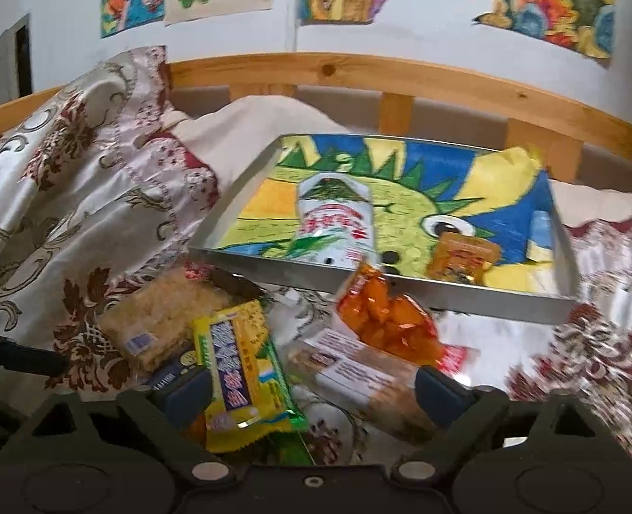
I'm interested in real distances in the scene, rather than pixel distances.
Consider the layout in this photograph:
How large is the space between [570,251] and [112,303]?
41.6cm

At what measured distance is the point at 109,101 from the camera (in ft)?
1.422

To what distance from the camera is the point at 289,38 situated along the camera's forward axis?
0.534 metres

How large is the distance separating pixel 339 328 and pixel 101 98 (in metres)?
0.473

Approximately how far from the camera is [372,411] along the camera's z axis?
178mm

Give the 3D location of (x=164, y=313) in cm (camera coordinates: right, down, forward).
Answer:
(-11.8, 4.2, 25.5)

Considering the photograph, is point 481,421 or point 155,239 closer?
point 481,421

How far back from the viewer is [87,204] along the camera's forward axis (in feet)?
1.173

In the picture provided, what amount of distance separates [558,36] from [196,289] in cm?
61.0

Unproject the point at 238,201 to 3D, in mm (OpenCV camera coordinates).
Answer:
(-91, -66, 404)

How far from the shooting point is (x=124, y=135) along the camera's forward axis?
1.435ft

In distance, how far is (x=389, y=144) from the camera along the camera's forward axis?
0.451 meters

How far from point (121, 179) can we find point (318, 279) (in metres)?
0.284

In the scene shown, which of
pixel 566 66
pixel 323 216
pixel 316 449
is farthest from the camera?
pixel 566 66

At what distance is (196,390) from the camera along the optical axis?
0.112 metres

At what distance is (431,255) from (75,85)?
0.557 metres

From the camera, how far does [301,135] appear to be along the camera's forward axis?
1.579 ft

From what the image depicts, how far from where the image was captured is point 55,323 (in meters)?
0.245

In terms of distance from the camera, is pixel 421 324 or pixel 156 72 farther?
pixel 156 72

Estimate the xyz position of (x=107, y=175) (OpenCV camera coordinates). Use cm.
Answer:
(-27.7, -11.4, 40.2)

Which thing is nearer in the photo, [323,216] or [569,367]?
[569,367]

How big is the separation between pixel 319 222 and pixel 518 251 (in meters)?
0.200

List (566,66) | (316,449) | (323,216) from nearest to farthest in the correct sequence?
(316,449) → (323,216) → (566,66)
